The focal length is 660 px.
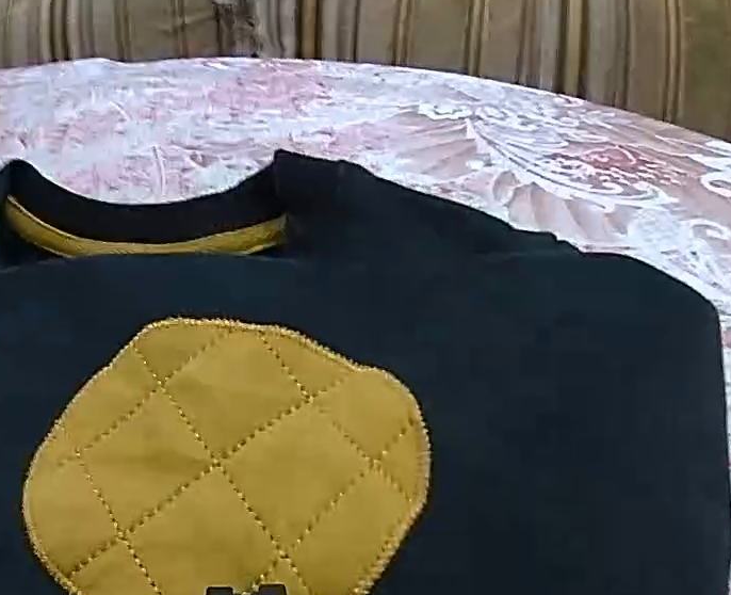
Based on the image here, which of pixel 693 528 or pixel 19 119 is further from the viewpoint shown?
pixel 19 119

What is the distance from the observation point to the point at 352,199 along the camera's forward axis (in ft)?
0.66

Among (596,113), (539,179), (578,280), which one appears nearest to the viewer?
(578,280)

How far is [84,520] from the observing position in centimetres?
12.1

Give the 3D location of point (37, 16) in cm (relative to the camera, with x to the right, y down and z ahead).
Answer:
(-36.0, -35.4, 66.2)

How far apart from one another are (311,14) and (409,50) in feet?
0.33

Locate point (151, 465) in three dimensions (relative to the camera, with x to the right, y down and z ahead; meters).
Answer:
(-0.045, 0.035, 0.130)

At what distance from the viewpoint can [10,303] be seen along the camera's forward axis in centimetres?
17.3

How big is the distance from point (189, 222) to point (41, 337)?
77 millimetres

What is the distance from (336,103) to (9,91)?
0.25 meters

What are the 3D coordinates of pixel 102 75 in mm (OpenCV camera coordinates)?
(-167, -157, 402)

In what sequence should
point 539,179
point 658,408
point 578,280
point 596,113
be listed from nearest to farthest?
1. point 658,408
2. point 578,280
3. point 539,179
4. point 596,113

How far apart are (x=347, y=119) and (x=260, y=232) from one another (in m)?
0.13

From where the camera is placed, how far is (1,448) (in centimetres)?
13.5

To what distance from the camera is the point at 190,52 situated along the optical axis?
2.139 ft

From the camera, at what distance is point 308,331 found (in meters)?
0.15

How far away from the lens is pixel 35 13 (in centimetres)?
66.1

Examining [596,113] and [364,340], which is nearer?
[364,340]

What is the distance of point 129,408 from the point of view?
141 millimetres

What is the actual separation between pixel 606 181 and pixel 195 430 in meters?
0.22

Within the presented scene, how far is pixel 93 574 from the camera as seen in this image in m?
0.11

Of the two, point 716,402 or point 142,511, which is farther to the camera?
point 716,402

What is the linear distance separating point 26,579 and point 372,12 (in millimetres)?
562
